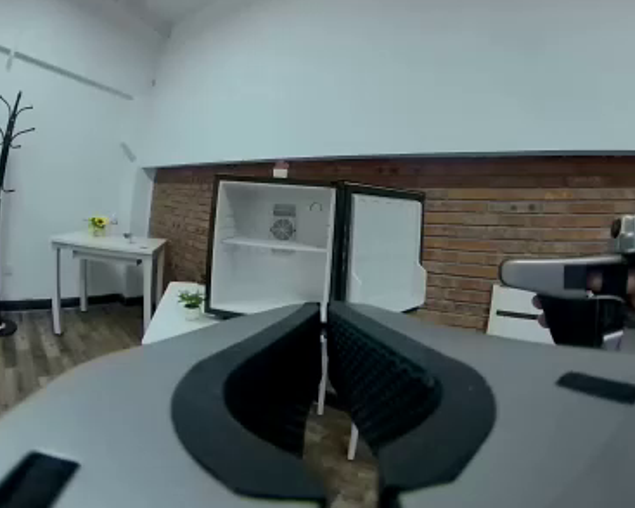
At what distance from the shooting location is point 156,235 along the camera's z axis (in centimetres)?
236.1

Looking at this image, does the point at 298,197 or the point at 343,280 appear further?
the point at 298,197

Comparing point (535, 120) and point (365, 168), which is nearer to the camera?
point (535, 120)

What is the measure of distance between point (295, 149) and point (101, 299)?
2538 millimetres

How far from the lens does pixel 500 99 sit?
2.762ft

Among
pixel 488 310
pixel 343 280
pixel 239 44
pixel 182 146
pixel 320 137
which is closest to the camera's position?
pixel 343 280

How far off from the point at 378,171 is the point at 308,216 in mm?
532

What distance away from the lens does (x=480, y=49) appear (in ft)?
2.71

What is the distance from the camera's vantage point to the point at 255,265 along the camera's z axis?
1031mm

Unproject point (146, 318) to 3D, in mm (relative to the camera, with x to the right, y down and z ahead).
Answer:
(-1269, 545, 1833)

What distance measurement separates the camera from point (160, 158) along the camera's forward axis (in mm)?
2064

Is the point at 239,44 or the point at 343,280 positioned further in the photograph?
the point at 239,44

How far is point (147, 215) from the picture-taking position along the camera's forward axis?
2.45 metres

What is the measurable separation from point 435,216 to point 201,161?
64.24 inches

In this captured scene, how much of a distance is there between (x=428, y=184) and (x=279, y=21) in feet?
4.98

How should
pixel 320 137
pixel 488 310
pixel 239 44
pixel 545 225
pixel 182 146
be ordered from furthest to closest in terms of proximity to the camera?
1. pixel 182 146
2. pixel 239 44
3. pixel 320 137
4. pixel 488 310
5. pixel 545 225

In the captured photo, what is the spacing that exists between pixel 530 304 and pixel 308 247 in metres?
0.97

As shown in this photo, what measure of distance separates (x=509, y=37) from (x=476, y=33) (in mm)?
160

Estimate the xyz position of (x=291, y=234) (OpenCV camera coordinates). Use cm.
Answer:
(-9.9, -7.4, 100.2)

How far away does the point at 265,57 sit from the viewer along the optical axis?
4.631ft

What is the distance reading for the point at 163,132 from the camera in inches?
79.98

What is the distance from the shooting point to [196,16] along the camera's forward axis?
1790 mm

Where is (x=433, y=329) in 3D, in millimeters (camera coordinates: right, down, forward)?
(39, 27, 87)
